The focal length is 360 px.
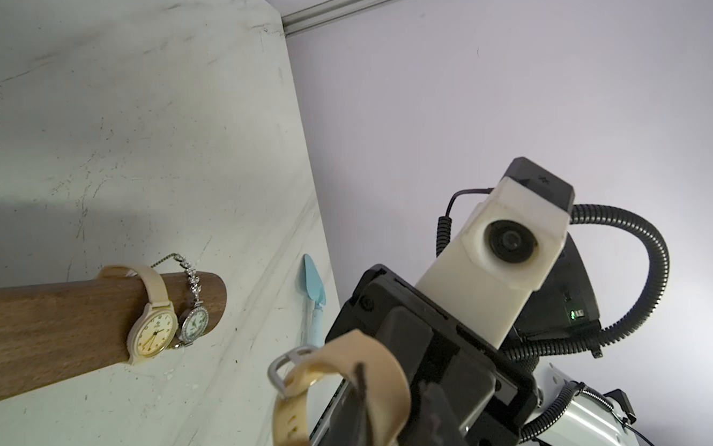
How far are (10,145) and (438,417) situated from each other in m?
0.35

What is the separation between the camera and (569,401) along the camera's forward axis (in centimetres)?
32.7

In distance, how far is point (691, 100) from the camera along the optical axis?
0.60 m

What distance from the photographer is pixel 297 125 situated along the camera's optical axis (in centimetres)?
74.6

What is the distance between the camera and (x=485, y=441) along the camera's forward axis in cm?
17.5

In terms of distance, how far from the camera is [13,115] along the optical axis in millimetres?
294

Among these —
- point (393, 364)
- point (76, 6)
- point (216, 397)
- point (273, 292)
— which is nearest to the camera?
point (393, 364)

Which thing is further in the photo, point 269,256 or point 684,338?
point 684,338

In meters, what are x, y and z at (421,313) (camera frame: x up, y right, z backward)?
(-0.041, 0.032, -0.175)

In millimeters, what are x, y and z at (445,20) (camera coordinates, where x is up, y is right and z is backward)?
(399, 189, -718)

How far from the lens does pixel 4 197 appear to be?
28.3 centimetres

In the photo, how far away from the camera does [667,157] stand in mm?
623

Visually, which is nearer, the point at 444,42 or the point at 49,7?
the point at 49,7

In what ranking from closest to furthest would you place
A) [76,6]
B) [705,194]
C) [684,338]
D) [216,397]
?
1. [76,6]
2. [216,397]
3. [705,194]
4. [684,338]

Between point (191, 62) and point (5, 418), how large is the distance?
37.6cm

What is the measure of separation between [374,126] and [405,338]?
67.4cm

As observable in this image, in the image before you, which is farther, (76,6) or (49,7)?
(76,6)

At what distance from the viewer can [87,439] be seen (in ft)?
1.02

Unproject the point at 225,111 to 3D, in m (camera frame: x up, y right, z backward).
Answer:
(0.149, -0.181, -0.531)

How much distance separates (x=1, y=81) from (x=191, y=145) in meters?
0.18

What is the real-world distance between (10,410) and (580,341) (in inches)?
14.57

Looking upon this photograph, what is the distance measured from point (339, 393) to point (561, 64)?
0.69 metres

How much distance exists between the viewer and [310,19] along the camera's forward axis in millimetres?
781
